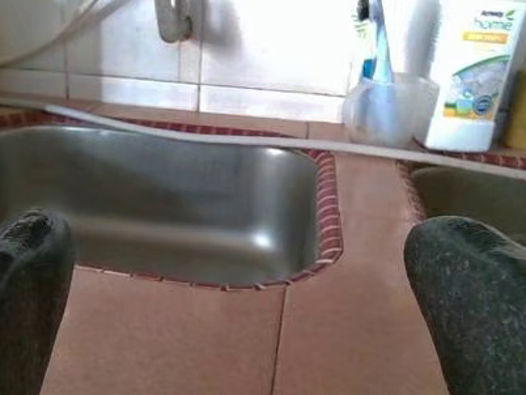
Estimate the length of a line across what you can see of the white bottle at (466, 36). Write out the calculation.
Real span ≈ 7.7 cm
Opposite edges: (439, 28), (515, 50)
Span in pixels = sqrt((515 - 439)^2 + (50 - 28)^2) = 79 px
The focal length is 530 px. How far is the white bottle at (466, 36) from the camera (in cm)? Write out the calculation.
Distance = focal length * real span / span in pixels = 530 * 7.7 / 79 = 51.7 cm
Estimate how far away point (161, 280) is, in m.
0.329
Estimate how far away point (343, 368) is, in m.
0.260
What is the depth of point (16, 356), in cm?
7.3
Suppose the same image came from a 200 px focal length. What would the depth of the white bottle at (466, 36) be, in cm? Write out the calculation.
Distance = focal length * real span / span in pixels = 200 * 7.7 / 79 = 19.5 cm
